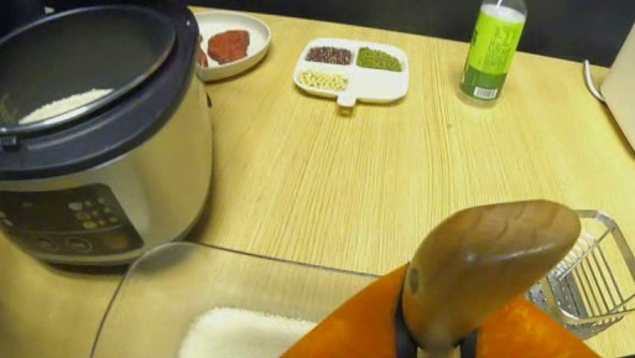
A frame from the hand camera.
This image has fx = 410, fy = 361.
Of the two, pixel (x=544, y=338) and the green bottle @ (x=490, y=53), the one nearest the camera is pixel (x=544, y=338).
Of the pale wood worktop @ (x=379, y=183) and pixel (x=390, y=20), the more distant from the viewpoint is pixel (x=390, y=20).
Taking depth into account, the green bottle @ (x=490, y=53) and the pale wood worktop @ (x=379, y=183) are 23.3 cm apart.
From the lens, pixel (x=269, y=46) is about 56.8 cm away.
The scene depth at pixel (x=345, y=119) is 47.2 cm.
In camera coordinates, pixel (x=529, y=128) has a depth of 45.2 cm.
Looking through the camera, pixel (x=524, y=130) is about 45.1 cm away.
